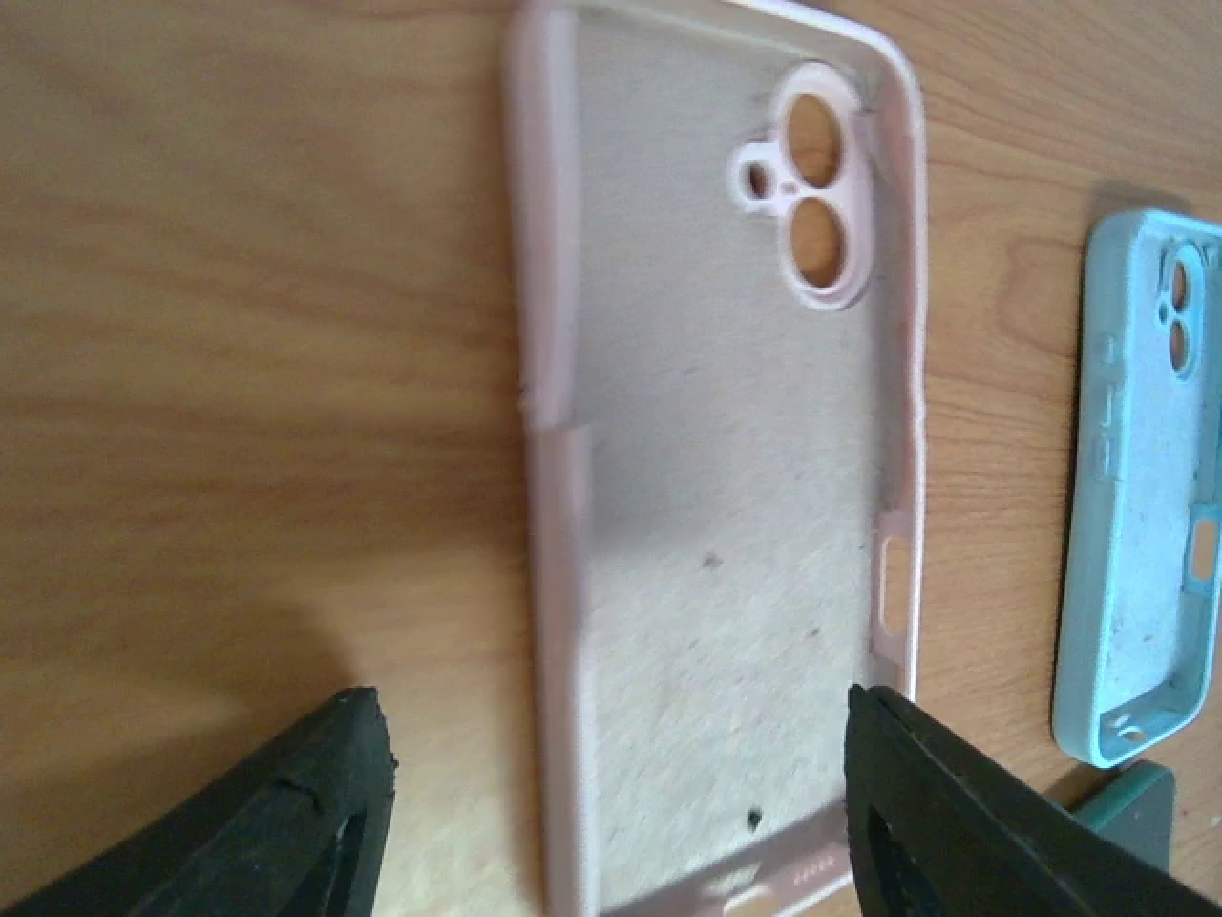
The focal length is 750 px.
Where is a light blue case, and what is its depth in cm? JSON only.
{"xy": [1138, 612], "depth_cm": 22.4}
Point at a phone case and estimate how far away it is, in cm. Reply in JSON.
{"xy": [722, 400], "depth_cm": 12.4}
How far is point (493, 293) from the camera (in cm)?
10.1
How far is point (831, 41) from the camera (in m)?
0.129
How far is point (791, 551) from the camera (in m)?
0.137
